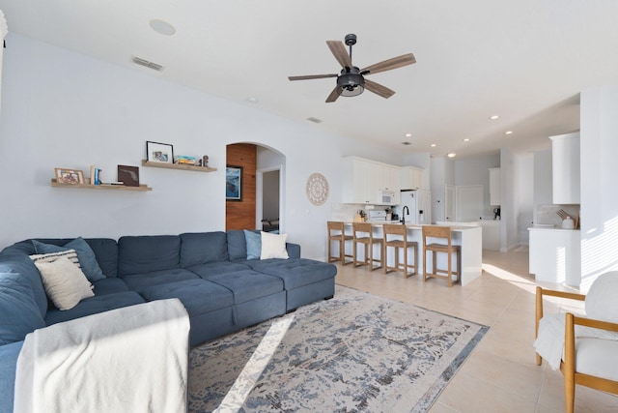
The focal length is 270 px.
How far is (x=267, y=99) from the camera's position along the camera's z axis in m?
4.32

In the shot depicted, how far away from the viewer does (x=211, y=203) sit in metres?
4.19

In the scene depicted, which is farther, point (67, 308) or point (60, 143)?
point (60, 143)

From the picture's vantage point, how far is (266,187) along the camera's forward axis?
7.32 m

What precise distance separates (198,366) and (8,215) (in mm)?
2516

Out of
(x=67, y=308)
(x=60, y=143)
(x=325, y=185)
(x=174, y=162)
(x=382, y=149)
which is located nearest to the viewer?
(x=67, y=308)

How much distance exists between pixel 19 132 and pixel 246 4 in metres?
2.63

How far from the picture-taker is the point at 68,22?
2604mm

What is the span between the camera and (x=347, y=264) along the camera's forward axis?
5.79m

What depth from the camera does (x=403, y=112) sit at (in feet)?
15.9

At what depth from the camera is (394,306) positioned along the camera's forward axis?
132 inches

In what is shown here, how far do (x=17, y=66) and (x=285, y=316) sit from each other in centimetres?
377

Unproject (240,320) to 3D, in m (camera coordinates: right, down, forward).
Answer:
(-0.65, 1.09, 2.63)

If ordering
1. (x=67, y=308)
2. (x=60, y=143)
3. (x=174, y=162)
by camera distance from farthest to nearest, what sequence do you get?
(x=174, y=162) > (x=60, y=143) > (x=67, y=308)

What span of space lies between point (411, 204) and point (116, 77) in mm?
6797

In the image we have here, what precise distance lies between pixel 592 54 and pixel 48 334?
5.06 metres

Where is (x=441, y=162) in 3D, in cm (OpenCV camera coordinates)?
(413, -138, 855)

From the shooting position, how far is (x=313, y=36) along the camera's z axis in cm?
270

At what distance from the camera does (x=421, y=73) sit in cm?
344

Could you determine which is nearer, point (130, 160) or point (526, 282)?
point (130, 160)

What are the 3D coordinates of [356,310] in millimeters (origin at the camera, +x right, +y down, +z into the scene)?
(555, 1211, 3189)

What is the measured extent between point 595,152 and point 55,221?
6.94 m

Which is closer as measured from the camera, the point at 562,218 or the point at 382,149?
the point at 562,218
